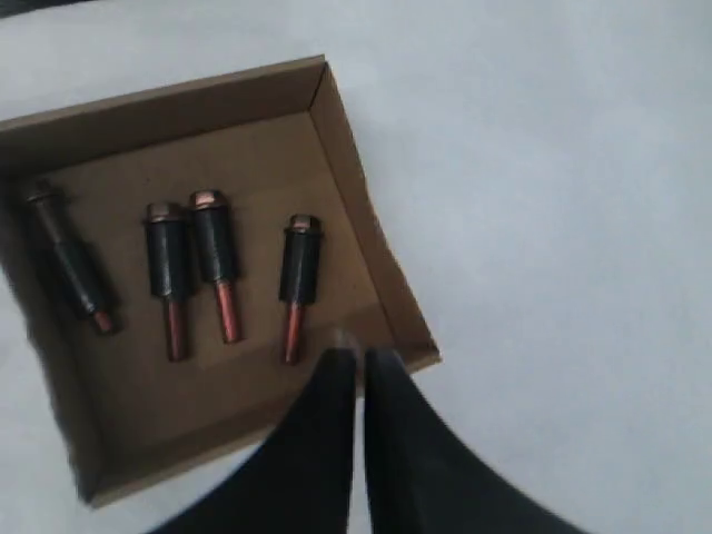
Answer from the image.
- The cardboard box near <373, 256> — depth?
- The cardboard box near <373, 256> lies at roughly 27.0cm from the camera.
- I'd like the distance from the camera to the spot at pixel <690, 50>.
- Judging by eye, the spot at pixel <690, 50> is 37.5cm from the camera.
- distance from camera to the spot at pixel <138, 483>?
- The distance from the camera to the spot at pixel <138, 483> comes out to 20.1cm.
